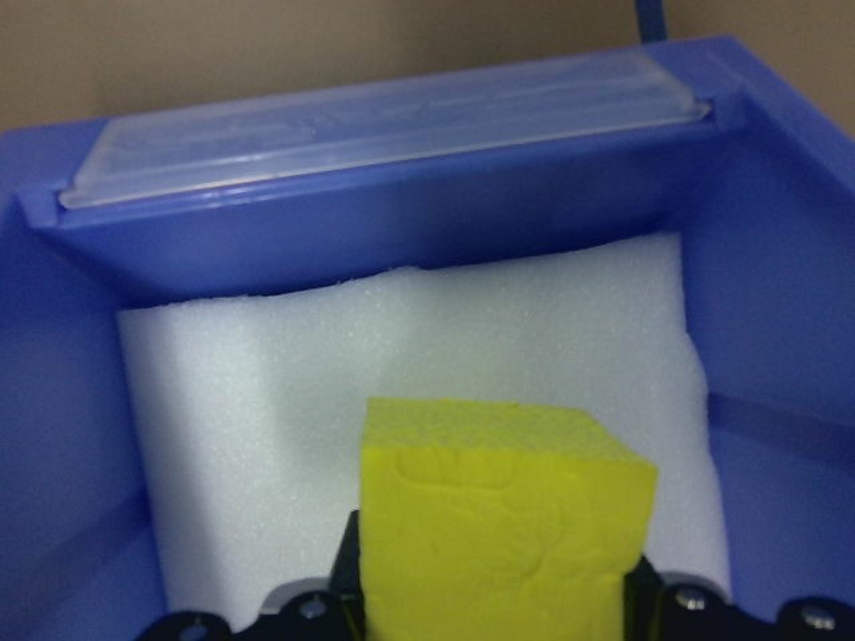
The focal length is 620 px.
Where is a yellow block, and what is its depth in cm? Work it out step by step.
Position in the image: (505, 510)
Edges: (361, 518), (645, 528)
Size in pixels = √((645 − 361)² + (528 − 518)²) = 284 px
Physical size ≈ 5.3 cm
Depth = focal length × physical size / size in pixels = 620 × 5.3 / 284 = 11.6 cm
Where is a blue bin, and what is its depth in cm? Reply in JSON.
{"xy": [723, 159], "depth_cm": 16.7}
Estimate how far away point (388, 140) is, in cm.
15.7
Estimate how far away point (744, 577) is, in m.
0.189
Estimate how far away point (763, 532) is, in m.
0.176
